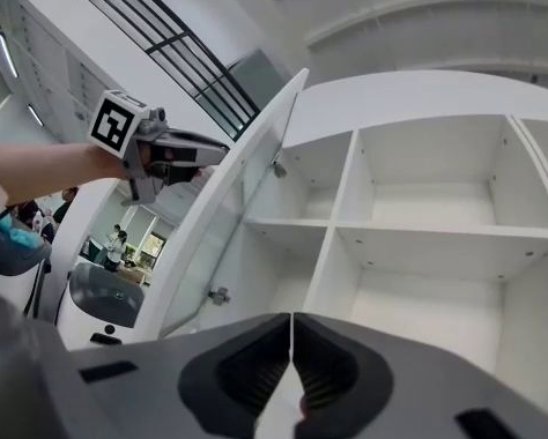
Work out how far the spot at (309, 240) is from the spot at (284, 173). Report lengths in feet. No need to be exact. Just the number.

1

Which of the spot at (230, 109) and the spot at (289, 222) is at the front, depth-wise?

spot at (289, 222)

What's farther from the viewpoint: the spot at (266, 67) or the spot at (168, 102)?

spot at (266, 67)

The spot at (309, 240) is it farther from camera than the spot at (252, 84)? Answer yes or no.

no

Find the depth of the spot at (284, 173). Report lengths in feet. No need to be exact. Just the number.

2

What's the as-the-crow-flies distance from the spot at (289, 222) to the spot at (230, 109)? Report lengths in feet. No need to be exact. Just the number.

8

